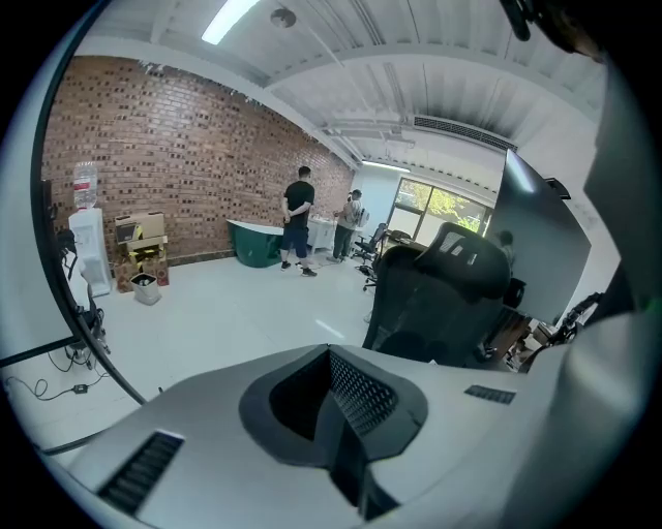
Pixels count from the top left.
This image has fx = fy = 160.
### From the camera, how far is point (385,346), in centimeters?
approx. 49 cm

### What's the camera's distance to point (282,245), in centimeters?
approx. 237 cm

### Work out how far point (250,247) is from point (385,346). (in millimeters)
approx. 2188 mm

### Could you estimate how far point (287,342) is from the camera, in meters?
approx. 1.26 m

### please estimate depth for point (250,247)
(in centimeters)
approx. 212 cm

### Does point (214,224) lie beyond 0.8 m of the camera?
yep

